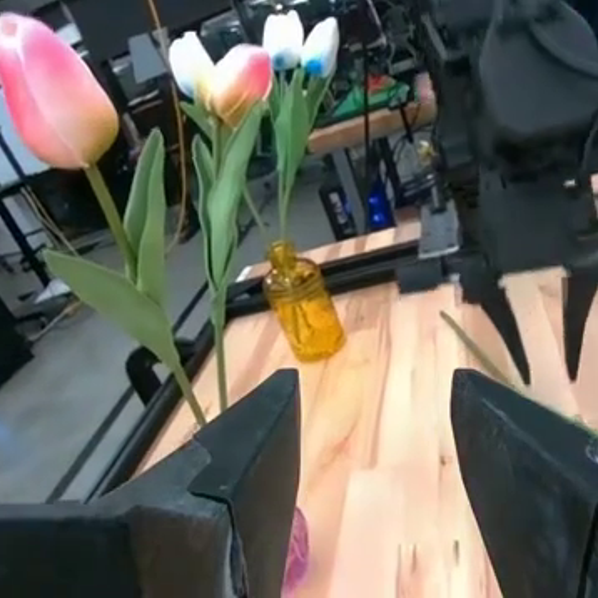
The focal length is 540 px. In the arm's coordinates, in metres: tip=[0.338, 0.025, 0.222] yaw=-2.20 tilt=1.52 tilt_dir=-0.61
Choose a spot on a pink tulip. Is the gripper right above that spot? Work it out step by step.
Pink tulip: pixel (62, 112)
Spot straight below the gripper: below the picture
Error right in the picture ≈ -0.080 m
Error up in the picture ≈ 0.098 m
Picture right, in the arm's axes = (cos(yaw), sin(yaw)) = (cos(-2.20), sin(-2.20)) = (-0.589, -0.808)
Picture up, in the arm's axes = (-sin(yaw), cos(yaw)) = (0.808, -0.589)
Move = error right × picture right + error up × picture up = -0.080 × (-0.589, -0.808) + 0.098 × (0.808, -0.589) = (0.126, 0.007) m
Target = tip + move = (0.338, 0.025) + (0.126, 0.007) = (0.464, 0.032) m
Length of the move = √(0.126² + 0.007²) = 0.126 m
Lined up (within 0.02 m)? 0.126 ≥ 0.02, so no
